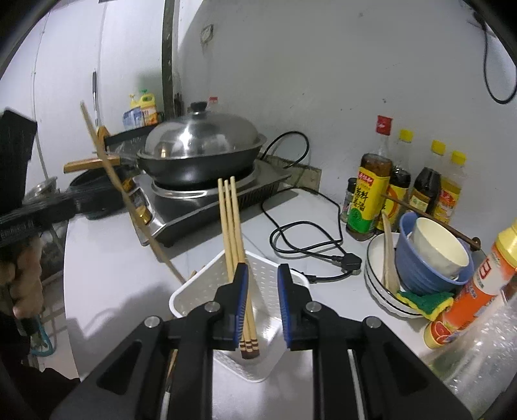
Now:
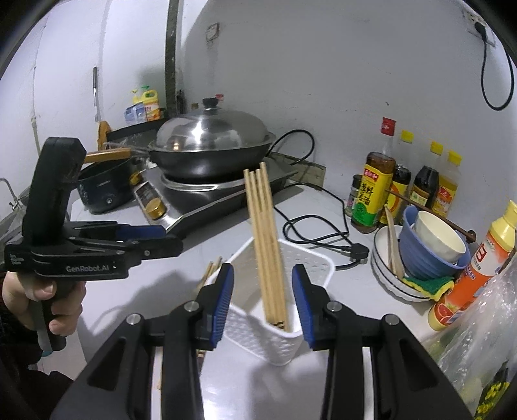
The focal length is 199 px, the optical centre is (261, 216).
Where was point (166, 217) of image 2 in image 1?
[152, 225]
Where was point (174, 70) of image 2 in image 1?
[171, 74]
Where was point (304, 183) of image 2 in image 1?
[300, 187]
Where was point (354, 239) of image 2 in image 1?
[348, 248]
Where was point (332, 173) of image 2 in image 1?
[328, 175]
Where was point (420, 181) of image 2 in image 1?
[421, 184]
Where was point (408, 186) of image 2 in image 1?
[408, 190]
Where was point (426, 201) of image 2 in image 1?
[427, 206]
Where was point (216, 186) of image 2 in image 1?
[205, 192]
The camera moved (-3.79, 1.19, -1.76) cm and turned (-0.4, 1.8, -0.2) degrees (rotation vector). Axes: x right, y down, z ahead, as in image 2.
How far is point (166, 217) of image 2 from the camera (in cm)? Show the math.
Match in image 1: (152, 225)
Lens distortion: too large to triangulate
Depth by eye ≈ 33.3 cm
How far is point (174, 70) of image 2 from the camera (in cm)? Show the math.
Match in image 1: (171, 74)
Lens distortion: too large to triangulate
Depth by eye ≈ 78.9 cm
